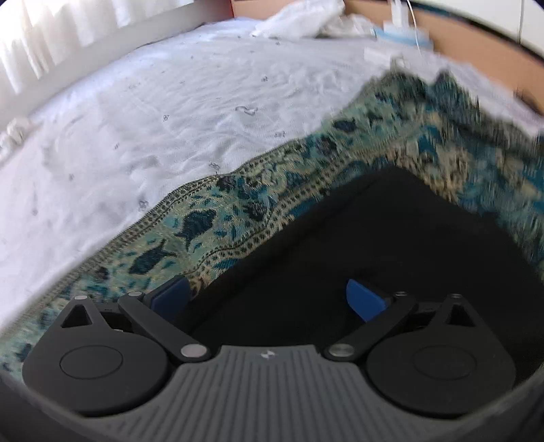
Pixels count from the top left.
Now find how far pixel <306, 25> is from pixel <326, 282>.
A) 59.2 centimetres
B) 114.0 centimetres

A) 59.2 centimetres

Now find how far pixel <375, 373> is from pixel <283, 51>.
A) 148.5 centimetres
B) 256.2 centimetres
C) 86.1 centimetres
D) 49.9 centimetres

D) 49.9 centimetres

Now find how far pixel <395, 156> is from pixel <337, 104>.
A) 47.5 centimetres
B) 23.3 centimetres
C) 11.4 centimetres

C) 11.4 centimetres

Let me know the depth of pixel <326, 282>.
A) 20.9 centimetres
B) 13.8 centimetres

B) 13.8 centimetres

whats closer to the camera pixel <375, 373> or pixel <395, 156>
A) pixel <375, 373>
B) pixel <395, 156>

A) pixel <375, 373>

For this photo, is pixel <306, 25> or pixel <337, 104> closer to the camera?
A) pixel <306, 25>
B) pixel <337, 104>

B) pixel <337, 104>

